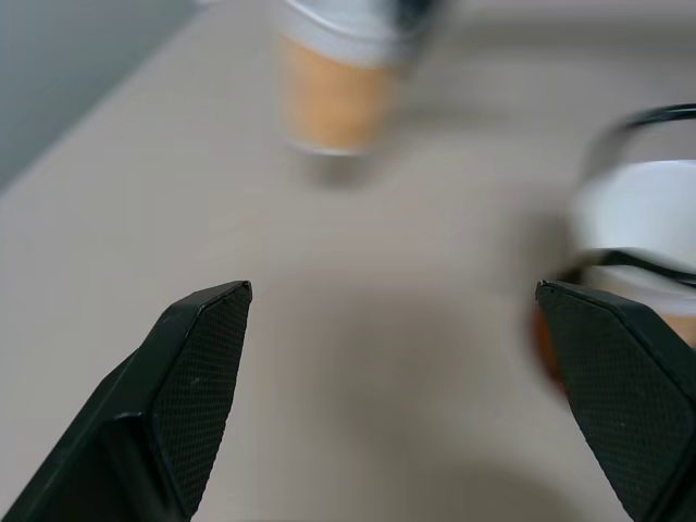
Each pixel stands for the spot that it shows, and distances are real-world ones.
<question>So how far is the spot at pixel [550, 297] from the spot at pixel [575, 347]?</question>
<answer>I'd say 15 millimeters.</answer>
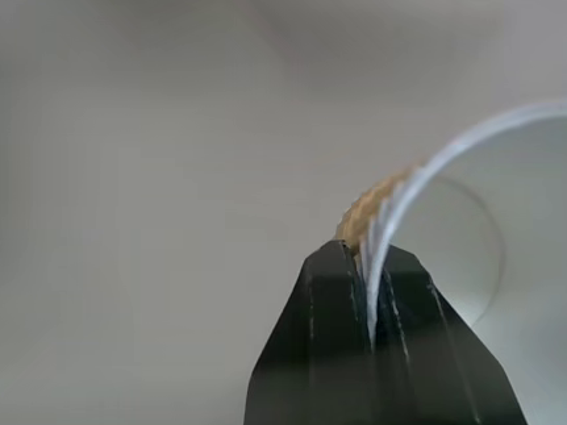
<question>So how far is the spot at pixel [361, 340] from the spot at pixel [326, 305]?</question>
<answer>I'd say 6 millimeters.</answer>
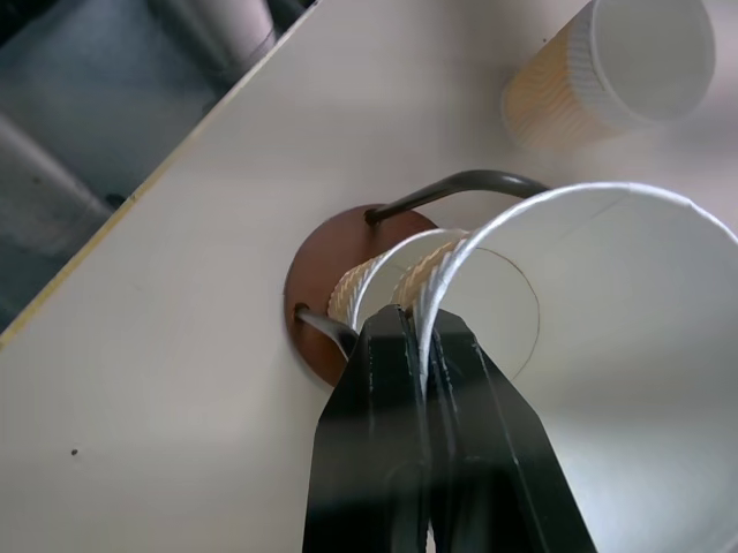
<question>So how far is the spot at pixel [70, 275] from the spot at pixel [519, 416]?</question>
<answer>I'd say 226 millimeters.</answer>
